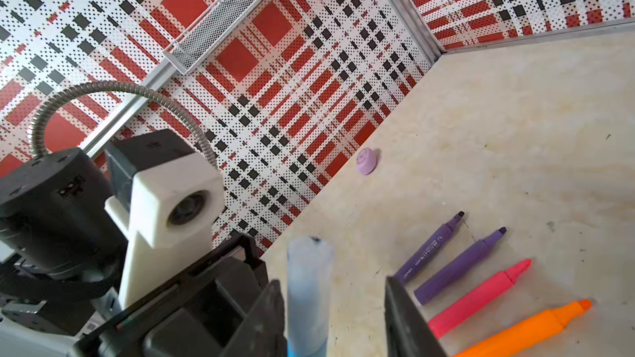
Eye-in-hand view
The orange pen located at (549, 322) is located 22.0cm from the end effector's fingertips.
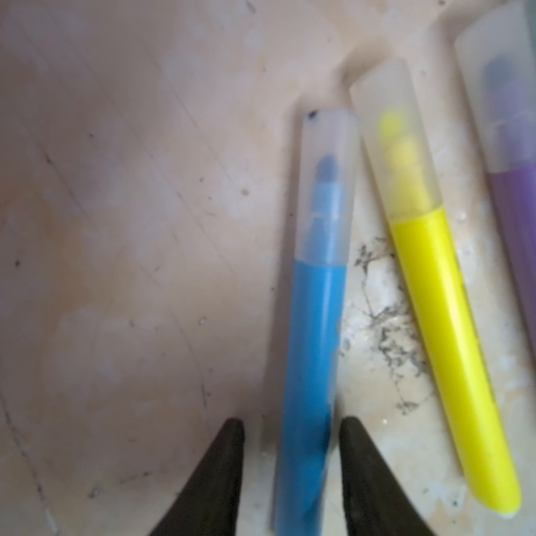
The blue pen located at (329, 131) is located 8.5cm from the end effector's fingertips.
